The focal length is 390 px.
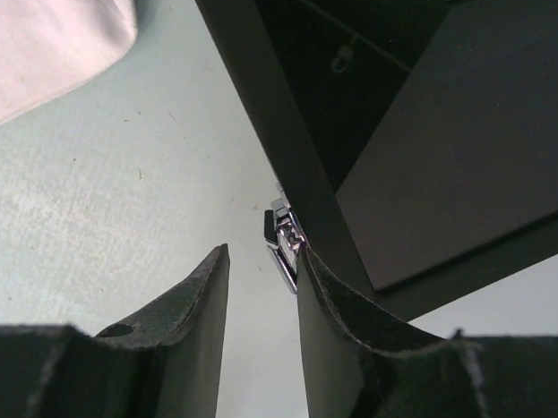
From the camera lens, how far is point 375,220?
172mm

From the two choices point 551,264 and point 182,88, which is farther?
point 551,264

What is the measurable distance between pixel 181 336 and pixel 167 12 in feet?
0.639

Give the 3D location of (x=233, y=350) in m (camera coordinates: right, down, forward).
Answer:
(-0.035, 0.109, 0.296)

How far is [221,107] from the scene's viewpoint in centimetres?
22.9

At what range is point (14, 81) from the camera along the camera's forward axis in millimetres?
203

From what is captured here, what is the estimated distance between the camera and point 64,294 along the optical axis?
0.258 m

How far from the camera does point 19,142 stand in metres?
0.219

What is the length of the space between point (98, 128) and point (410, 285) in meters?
0.192

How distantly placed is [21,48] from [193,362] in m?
0.208

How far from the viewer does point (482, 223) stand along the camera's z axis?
0.179 metres

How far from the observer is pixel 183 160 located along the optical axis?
0.237 metres

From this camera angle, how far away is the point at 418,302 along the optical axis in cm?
18.4

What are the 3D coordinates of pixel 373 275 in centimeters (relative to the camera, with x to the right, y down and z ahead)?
(4.3, 3.0, 17.8)

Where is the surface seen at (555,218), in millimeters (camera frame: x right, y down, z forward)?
(129, 5, 184)

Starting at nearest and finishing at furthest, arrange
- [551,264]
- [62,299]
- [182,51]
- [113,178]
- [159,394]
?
[159,394] → [182,51] → [113,178] → [62,299] → [551,264]

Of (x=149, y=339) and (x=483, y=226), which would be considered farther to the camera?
(x=483, y=226)

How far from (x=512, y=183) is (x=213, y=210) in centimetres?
16.7

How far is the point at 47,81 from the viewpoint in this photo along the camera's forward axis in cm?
20.5

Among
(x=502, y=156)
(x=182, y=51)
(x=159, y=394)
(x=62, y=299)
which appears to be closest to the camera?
(x=159, y=394)

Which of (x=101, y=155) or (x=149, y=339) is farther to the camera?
(x=101, y=155)

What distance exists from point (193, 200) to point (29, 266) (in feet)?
0.386

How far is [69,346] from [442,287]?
0.593ft
